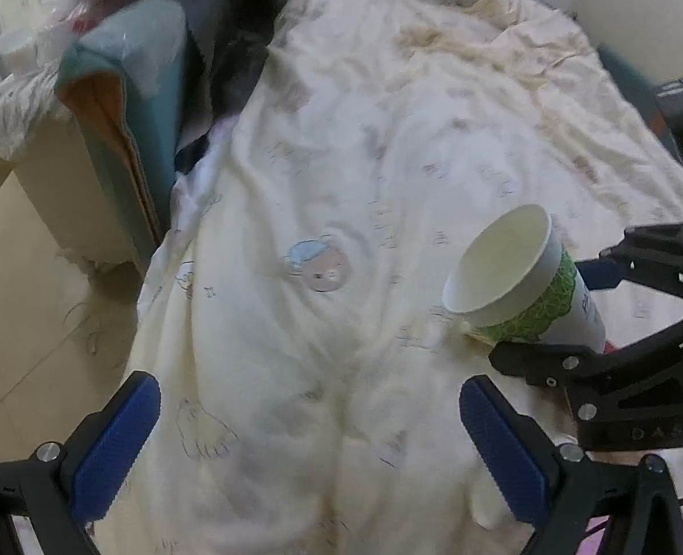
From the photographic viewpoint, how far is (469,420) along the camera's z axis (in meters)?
0.10

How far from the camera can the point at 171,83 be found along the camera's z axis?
286mm

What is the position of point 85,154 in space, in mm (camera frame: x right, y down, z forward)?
(-409, -201, 436)

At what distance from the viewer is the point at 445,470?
9.42 inches

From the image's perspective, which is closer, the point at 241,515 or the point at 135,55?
the point at 241,515

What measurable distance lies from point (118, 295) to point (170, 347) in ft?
2.40

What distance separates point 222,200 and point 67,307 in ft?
2.54

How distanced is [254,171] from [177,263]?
0.12 metres

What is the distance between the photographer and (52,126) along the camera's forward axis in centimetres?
37.0

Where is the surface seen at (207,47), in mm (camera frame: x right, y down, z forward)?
(-153, -273, 332)

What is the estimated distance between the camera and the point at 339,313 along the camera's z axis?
273 mm

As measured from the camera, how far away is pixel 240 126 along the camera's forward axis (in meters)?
0.38

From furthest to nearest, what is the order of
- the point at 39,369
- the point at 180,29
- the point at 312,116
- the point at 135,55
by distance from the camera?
the point at 39,369
the point at 312,116
the point at 180,29
the point at 135,55

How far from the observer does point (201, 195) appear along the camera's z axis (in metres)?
0.33

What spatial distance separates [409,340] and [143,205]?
0.28 metres

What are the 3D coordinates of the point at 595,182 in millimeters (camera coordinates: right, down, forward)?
(475, -170, 512)

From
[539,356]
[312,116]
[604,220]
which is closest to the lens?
[539,356]

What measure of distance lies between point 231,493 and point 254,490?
15 mm

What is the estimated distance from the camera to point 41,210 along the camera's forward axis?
55.4cm

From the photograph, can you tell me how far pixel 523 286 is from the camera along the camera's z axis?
0.15 metres

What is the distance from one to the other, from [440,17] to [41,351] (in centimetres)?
149.7

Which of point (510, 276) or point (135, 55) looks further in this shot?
point (135, 55)
